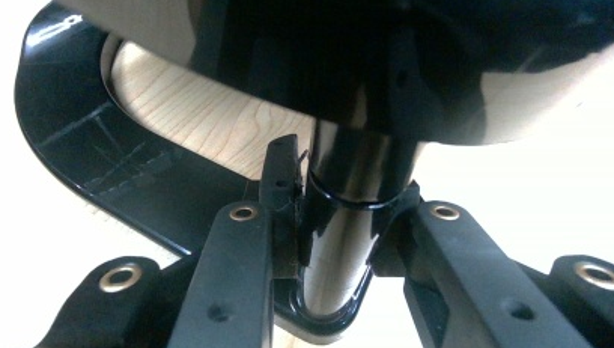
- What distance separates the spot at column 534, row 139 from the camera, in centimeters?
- 16.8 centimeters
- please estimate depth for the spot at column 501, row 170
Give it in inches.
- 6.1 inches
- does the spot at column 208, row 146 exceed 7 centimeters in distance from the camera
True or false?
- True
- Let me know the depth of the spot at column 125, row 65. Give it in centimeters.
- 18.6 centimeters
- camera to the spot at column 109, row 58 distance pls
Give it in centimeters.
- 18.3 centimeters
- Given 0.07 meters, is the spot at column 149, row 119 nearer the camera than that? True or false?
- False
